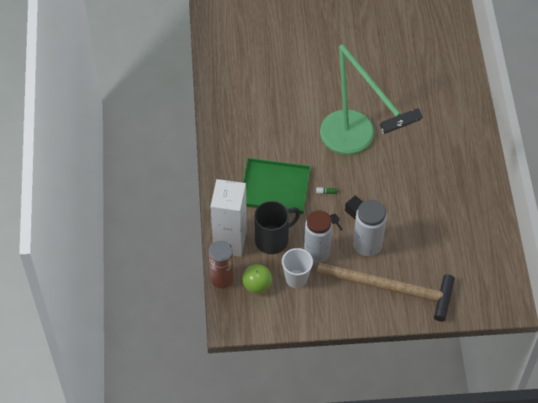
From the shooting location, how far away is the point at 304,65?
3.33 meters

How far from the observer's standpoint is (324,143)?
318.9cm

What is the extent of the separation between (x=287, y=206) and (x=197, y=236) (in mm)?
1061

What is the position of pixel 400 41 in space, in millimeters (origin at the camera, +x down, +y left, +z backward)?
(-415, -341, -3376)

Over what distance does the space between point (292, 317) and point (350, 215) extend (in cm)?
30.6

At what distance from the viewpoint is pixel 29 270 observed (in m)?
2.54

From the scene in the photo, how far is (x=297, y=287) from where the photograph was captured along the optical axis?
9.773 feet

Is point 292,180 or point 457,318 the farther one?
point 292,180

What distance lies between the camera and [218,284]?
296.2cm

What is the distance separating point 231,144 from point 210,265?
0.40 m

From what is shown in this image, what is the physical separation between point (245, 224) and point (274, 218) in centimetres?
7.7

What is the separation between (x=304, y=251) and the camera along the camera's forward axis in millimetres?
2942

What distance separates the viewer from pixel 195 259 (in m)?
4.08

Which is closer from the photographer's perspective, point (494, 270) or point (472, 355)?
point (494, 270)

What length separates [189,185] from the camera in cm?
422.3

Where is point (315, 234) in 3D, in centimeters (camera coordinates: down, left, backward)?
(7.4, -10.4, -291.1)

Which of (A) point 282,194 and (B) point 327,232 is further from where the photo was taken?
(A) point 282,194
